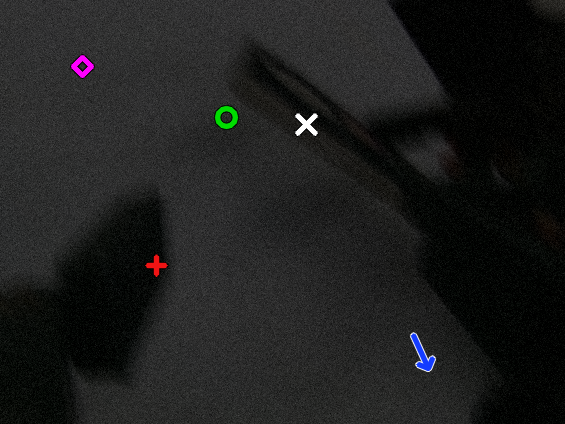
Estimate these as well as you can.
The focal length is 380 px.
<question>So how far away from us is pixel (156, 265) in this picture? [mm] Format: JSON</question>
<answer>{"estimate_mm": 92}</answer>
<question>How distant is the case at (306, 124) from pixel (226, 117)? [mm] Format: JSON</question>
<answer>{"estimate_mm": 108}</answer>
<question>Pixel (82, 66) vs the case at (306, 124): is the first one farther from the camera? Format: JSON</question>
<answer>{"estimate": true}</answer>
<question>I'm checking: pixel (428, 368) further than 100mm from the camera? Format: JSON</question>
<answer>{"estimate": true}</answer>
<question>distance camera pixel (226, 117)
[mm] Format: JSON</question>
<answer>{"estimate_mm": 263}</answer>
